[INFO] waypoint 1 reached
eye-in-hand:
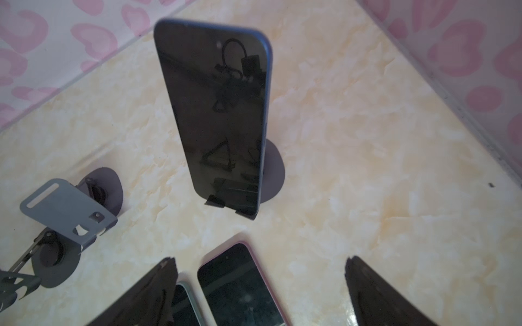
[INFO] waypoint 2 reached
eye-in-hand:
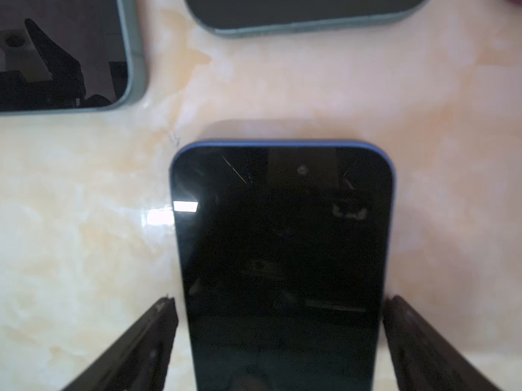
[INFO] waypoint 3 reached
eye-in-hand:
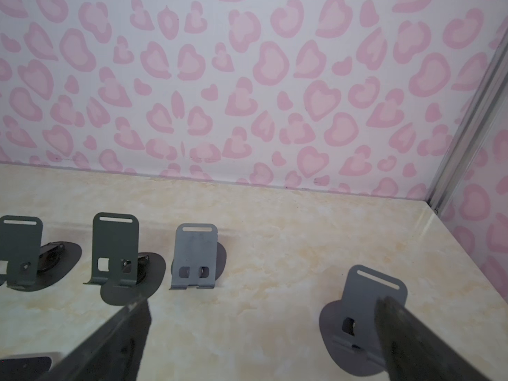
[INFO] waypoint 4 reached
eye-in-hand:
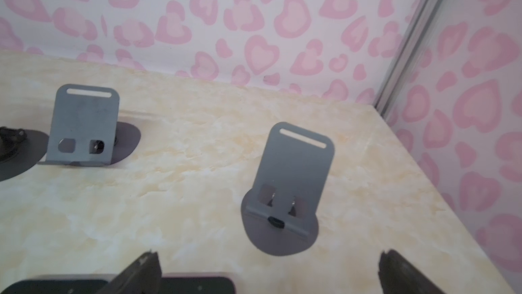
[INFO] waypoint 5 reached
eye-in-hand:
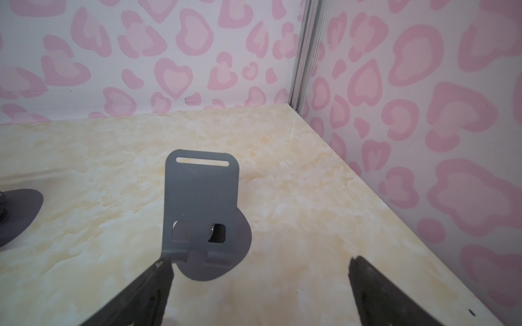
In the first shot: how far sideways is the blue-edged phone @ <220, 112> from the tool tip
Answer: Left: 0.024 m
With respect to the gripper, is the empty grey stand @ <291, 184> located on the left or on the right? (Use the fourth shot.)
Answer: Right
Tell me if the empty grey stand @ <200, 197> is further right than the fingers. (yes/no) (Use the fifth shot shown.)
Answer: No
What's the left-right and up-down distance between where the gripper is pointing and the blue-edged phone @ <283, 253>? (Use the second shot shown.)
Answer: Right: 0.003 m, up: 0.024 m
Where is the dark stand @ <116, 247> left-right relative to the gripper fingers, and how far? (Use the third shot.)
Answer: Left: 0.177 m
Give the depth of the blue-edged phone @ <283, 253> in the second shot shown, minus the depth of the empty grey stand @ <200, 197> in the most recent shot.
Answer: -0.056 m
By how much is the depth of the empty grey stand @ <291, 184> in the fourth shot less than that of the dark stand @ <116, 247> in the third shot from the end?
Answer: 0.095 m
